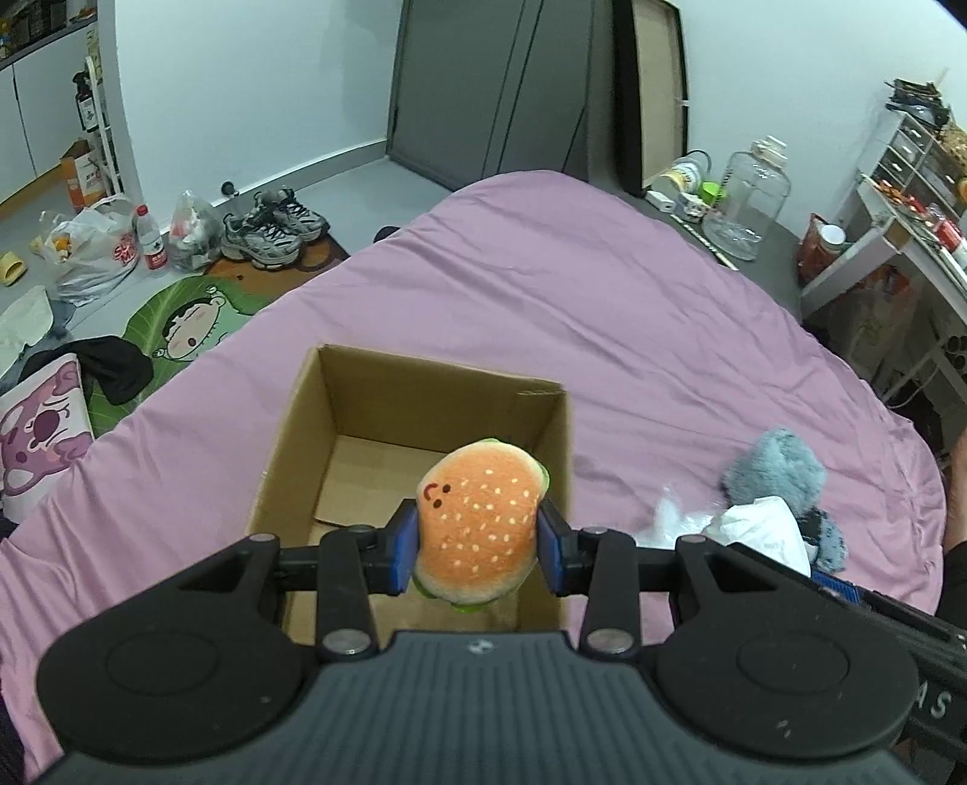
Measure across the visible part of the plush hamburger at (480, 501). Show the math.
True size ~ 5.4 cm
Edge pixels: (462, 606), (491, 440)
Apparent size = sqrt((491 - 462)**2 + (606 - 440)**2) = 169 px
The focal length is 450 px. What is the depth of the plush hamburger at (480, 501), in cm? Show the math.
Depth = focal length * true size / apparent size = 450 * 5.4 / 169 = 14.4 cm
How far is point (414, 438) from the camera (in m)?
0.312
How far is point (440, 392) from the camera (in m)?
0.274
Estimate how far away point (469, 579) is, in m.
0.125
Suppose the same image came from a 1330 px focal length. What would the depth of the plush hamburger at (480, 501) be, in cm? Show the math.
Depth = focal length * true size / apparent size = 1330 * 5.4 / 169 = 42.5 cm
